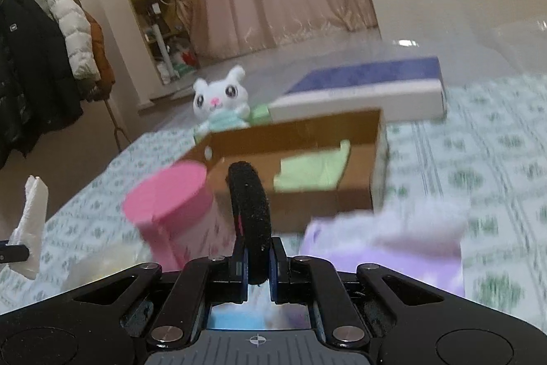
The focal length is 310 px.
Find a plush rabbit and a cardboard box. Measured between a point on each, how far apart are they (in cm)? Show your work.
Plush rabbit: at (220, 101), depth ≈ 63.6 cm
Cardboard box: at (408, 88), depth ≈ 49.7 cm
Offset across the image ≈ 35.0 cm
Depth offset = 63.6 - 49.7 = 13.9 cm
Distance = √(offset across the image² + depth offset²) = √(35.0² + 13.9²) = 37.7 cm
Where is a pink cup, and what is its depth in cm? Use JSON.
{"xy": [174, 210], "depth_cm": 25.3}
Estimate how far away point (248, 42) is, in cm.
218.4
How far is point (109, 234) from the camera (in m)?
0.508
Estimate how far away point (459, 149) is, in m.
0.385
